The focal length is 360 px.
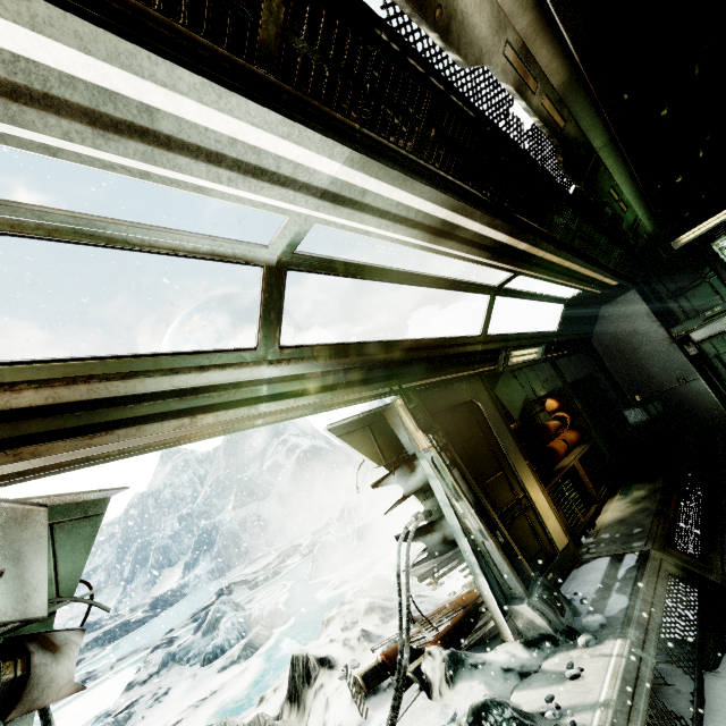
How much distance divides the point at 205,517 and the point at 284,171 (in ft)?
210

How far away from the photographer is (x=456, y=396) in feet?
15.7

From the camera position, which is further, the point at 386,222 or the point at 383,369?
the point at 383,369

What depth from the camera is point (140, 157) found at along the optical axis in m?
1.57

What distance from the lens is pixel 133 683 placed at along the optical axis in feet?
39.8

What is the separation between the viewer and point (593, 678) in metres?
2.73

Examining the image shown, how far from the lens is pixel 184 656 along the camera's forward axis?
12180mm

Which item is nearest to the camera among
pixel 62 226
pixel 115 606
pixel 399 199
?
pixel 62 226

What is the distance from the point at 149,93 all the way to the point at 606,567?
18.7ft

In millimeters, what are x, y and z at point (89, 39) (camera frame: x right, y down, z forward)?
(-889, -1051, 1178)

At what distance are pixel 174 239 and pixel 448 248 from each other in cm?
240

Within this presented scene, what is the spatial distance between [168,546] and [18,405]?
5880 centimetres

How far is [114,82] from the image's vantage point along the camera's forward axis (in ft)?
4.28

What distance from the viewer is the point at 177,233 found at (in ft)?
6.61

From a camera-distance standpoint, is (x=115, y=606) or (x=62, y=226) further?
(x=115, y=606)

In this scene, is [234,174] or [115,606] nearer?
[234,174]

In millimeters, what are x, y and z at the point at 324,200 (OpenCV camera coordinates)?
(-235, -1006, 2244)

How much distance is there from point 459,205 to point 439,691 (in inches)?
167

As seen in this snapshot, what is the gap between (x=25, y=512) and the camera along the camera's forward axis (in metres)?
2.12

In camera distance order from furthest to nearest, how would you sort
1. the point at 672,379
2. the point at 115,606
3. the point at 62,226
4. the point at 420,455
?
the point at 115,606, the point at 672,379, the point at 420,455, the point at 62,226

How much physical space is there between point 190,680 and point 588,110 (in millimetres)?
15325

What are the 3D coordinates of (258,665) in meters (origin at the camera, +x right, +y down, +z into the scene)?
(-2.78, 8.01, 9.62)

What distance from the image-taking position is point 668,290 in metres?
9.28
